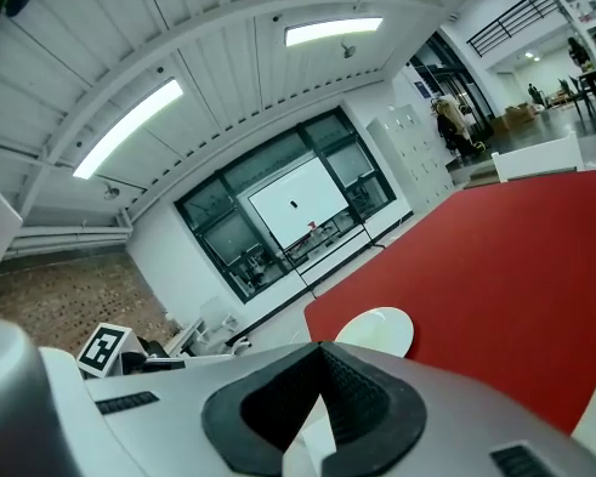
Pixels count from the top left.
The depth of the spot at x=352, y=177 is 267 cm.
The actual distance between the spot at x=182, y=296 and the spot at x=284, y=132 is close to 276 cm.
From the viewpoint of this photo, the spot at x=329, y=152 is 265 cm away.
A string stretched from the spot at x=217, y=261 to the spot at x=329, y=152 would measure 229 cm.
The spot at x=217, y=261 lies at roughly 255 cm from the camera.
